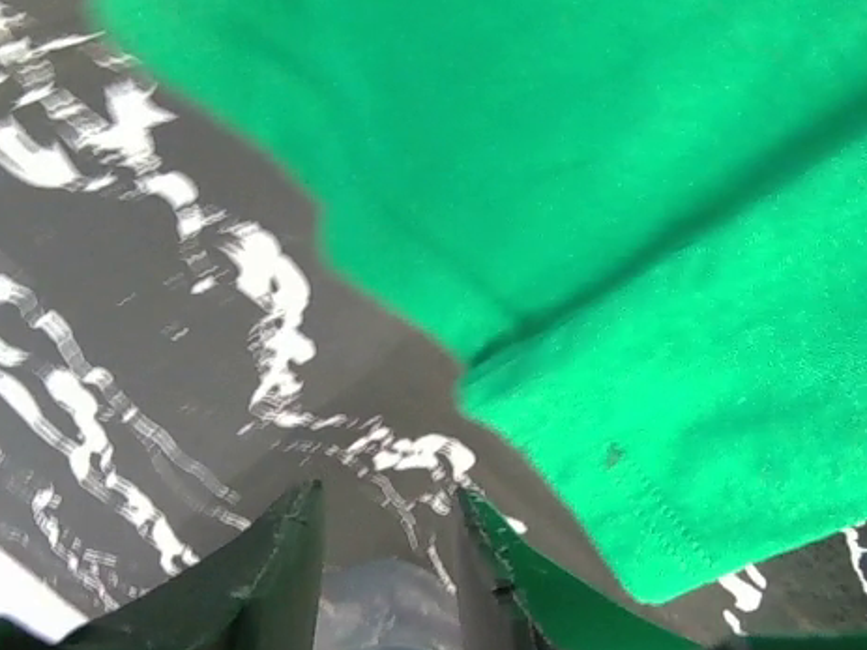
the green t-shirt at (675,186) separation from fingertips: 8.7 centimetres
